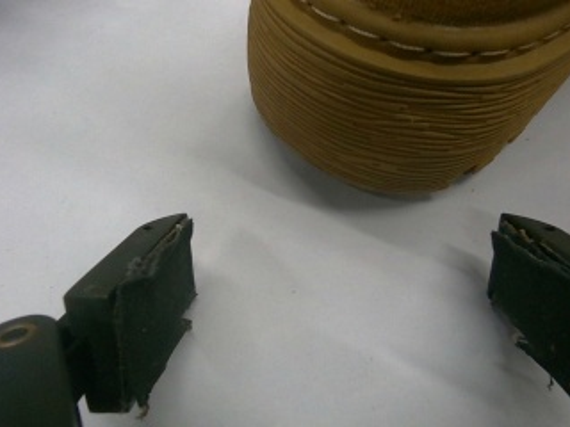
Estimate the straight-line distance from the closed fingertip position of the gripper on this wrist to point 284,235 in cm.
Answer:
1.6

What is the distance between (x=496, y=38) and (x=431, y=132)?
0.02 metres

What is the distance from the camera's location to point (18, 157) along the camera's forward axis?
13.1 cm

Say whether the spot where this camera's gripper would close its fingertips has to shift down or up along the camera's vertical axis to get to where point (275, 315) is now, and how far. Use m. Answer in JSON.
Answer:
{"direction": "down", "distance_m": 0.020}

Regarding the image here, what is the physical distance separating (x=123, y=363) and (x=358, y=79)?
0.219 feet

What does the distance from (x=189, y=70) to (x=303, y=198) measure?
7.1cm

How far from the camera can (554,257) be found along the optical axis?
6.8 cm

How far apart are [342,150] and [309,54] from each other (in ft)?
0.08

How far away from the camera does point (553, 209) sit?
0.11 m

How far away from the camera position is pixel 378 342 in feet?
0.32

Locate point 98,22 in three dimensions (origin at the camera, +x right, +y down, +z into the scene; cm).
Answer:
(-7.7, -8.0, 16.5)

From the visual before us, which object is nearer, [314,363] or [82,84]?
[314,363]

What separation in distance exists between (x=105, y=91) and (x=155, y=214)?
0.06 meters

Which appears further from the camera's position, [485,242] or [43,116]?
[43,116]

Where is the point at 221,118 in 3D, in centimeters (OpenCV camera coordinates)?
(-2.2, -3.3, 13.5)

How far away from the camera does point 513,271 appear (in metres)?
0.08

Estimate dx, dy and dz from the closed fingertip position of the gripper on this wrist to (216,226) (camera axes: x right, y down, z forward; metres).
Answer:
(-0.035, -0.002, 0.003)

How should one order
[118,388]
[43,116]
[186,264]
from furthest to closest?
1. [43,116]
2. [186,264]
3. [118,388]

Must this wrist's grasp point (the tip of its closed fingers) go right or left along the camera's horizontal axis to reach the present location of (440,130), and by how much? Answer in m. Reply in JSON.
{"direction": "right", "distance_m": 0.018}

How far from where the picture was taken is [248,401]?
0.09 metres

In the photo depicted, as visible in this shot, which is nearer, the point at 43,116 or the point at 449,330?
the point at 449,330

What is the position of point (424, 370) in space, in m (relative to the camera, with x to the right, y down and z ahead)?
(0.034, 0.039, 0.093)

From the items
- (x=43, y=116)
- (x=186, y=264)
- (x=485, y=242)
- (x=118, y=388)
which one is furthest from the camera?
(x=43, y=116)

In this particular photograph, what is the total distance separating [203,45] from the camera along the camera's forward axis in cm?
15.5

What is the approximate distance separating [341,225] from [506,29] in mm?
63

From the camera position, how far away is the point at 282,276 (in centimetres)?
10.7

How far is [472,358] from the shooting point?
94 mm
